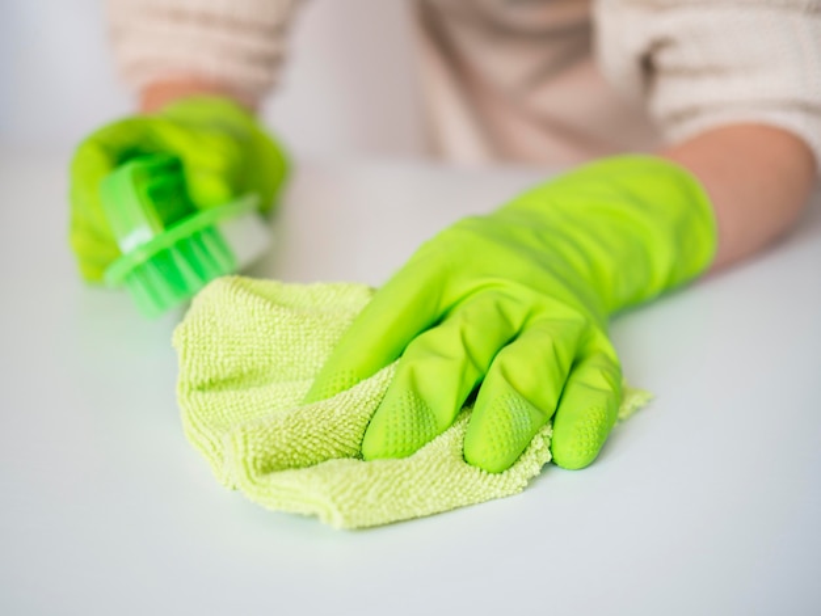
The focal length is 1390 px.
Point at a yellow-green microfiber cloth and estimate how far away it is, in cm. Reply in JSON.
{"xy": [315, 438], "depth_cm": 68.9}
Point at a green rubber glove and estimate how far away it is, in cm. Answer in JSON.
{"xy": [526, 313], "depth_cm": 78.1}
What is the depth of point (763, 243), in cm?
99.8
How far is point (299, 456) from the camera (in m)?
0.685
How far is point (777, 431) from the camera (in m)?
0.754
